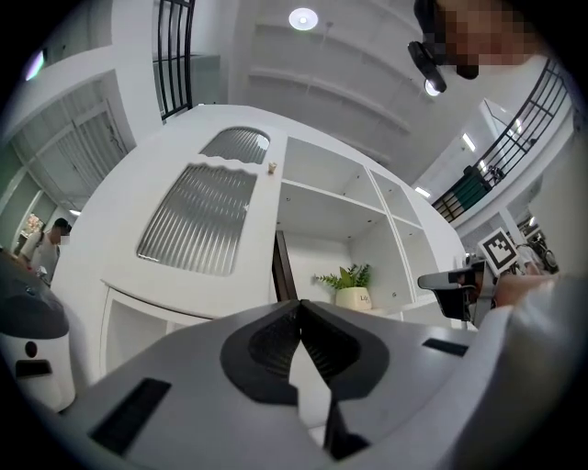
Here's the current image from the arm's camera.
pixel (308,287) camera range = 47.0 cm
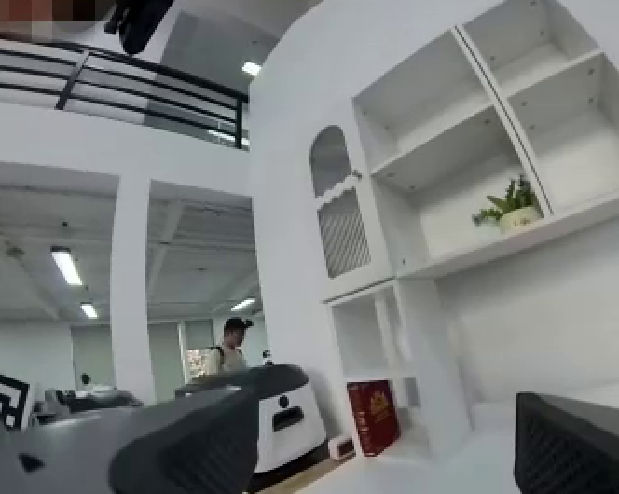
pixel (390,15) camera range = 120.4 cm
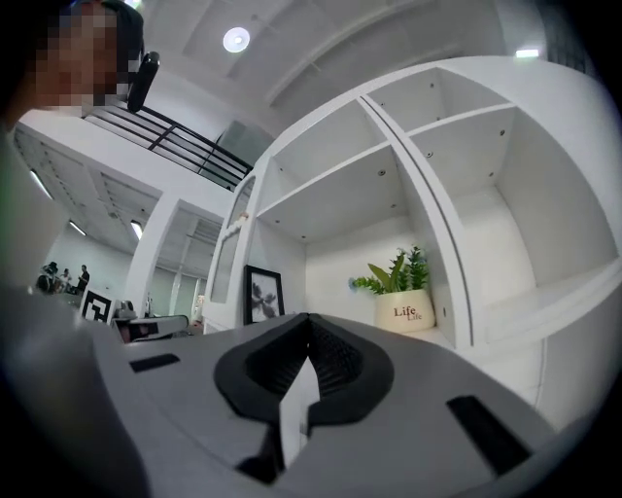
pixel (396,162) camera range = 23.8 cm
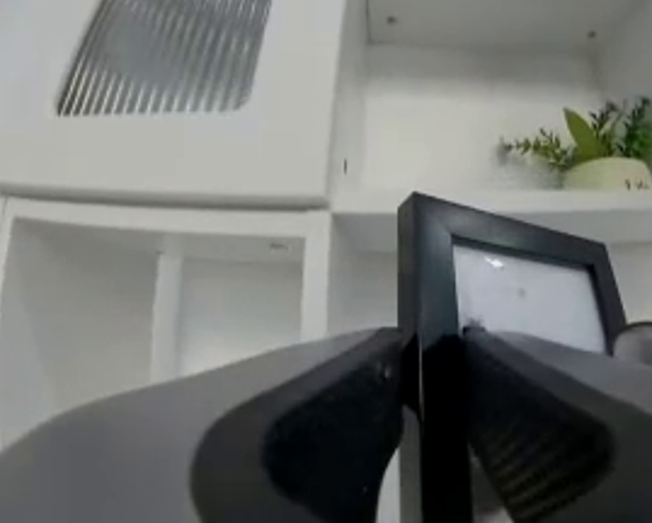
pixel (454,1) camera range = 36.5 cm
